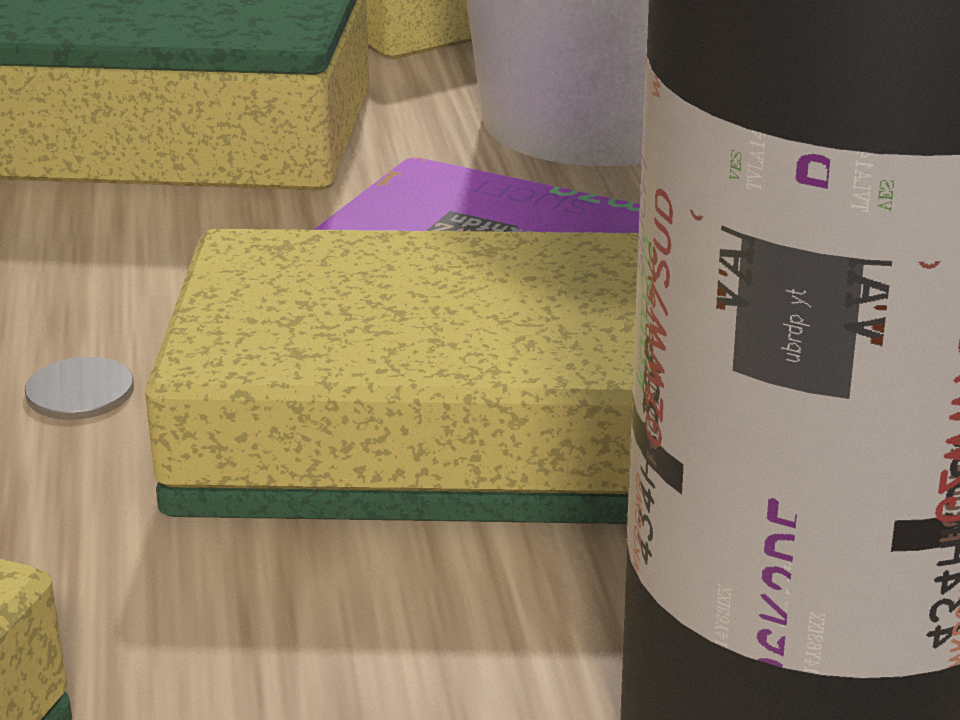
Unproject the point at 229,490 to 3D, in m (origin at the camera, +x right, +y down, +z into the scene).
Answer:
(-0.046, 0.024, 0.350)

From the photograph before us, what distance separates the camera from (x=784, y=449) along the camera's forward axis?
0.237 metres

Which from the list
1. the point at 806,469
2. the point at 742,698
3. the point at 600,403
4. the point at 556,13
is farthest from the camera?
the point at 556,13

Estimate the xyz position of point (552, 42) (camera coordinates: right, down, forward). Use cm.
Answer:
(1.8, -7.8, 46.7)

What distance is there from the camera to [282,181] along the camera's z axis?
18.57 inches

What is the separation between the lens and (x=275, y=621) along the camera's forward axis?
32.7 centimetres

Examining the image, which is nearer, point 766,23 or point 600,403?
point 766,23

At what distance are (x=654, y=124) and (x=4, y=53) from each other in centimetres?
26.6

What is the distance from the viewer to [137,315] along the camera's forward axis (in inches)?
16.53

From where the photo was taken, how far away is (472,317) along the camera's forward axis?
36.0 cm

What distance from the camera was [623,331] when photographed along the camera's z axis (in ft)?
1.165

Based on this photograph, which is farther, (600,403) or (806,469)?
(600,403)

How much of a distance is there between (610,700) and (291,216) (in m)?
0.190

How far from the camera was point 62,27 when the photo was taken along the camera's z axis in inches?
18.48

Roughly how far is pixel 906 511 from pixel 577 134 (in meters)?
0.256

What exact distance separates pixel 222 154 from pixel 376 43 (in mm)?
96

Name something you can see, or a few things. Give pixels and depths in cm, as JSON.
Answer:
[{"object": "coin", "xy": [79, 388], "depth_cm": 38.9}]

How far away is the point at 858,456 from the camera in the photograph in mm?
234
